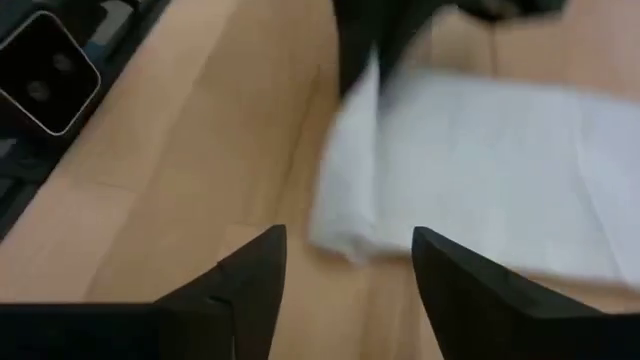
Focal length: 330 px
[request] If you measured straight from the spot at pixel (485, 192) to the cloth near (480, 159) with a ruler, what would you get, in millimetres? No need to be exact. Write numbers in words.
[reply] Twenty millimetres.
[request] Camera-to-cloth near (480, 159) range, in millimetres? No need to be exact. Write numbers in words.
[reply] One hundred seventy-eight millimetres.
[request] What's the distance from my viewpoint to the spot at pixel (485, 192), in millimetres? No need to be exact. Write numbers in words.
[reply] One hundred sixty-nine millimetres.
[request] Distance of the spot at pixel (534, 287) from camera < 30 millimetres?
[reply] No.
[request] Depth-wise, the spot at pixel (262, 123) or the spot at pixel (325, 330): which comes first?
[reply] The spot at pixel (325, 330).
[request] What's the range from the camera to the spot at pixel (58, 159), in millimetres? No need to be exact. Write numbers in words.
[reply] One hundred sixty-one millimetres.
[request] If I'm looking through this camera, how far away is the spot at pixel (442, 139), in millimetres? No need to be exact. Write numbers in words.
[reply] One hundred eighty-three millimetres.
